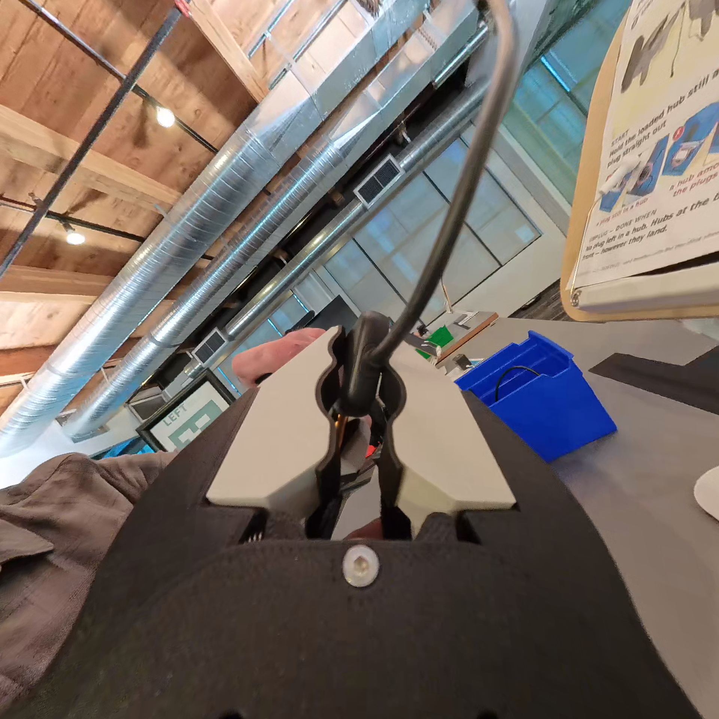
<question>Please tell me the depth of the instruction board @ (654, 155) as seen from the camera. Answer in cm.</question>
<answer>18.2</answer>
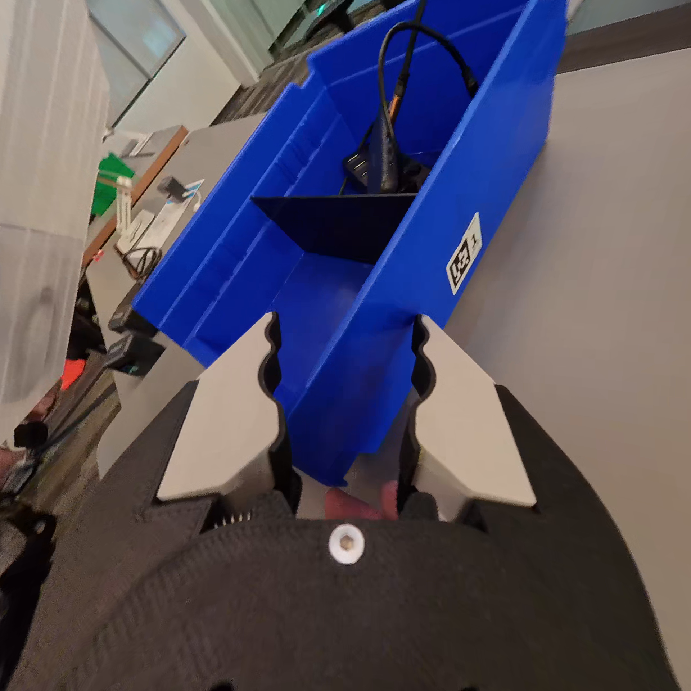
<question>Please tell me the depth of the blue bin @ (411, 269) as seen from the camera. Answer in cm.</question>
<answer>13.3</answer>
